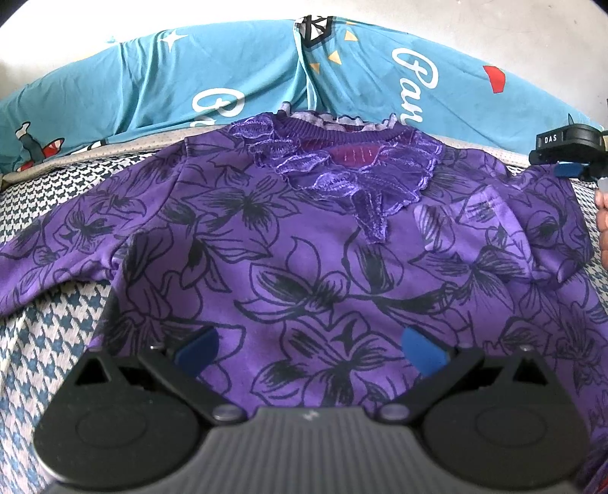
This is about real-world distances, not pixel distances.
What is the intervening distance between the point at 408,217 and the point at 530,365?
0.199 meters

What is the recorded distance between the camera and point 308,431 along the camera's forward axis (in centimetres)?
5.5

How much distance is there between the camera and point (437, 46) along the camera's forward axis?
0.328 m

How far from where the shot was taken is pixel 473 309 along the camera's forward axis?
0.618 feet

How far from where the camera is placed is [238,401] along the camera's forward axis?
142mm

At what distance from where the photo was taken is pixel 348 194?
10.11 inches

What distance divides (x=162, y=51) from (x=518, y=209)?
501mm

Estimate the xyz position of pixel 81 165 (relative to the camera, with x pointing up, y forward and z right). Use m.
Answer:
(0.147, 0.309, -0.347)

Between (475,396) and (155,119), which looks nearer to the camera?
(475,396)

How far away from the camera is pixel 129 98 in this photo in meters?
0.306

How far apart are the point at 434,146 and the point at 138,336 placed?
377 mm

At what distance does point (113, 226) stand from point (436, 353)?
26.3cm

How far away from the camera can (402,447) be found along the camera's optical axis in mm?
48

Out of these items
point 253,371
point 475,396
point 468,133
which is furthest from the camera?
point 468,133

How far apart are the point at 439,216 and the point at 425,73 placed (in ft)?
0.884

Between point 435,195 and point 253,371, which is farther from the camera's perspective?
point 435,195

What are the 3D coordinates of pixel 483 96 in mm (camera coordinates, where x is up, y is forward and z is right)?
(286, 363, 296)

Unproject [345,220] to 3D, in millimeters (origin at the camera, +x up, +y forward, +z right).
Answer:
(36, 241, 29)

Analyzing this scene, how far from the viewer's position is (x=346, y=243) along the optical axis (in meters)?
0.224

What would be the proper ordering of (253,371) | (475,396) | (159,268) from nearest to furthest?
(475,396)
(253,371)
(159,268)

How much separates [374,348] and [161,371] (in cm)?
12.8

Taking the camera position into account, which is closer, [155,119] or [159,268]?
[159,268]

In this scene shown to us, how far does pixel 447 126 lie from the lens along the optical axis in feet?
1.273
